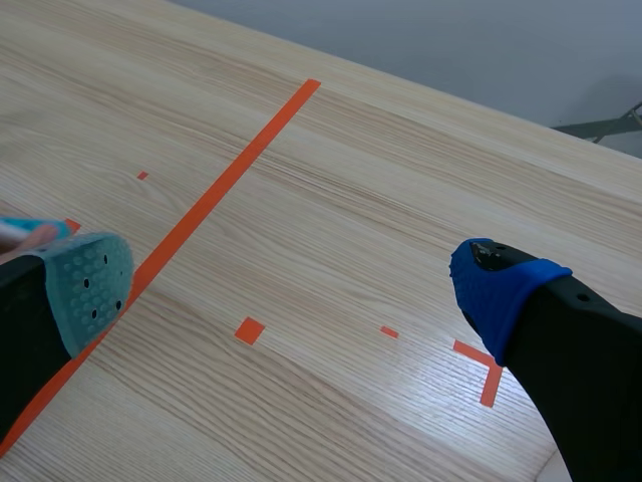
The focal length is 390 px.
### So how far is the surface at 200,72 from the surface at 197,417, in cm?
Around 42.7 cm

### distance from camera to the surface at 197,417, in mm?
Around 300 mm

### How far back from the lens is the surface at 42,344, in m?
Around 0.083 m

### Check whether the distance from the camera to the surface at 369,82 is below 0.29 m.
No

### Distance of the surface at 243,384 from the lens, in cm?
Around 31.5 cm

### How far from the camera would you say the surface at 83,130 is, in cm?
Around 45.6 cm

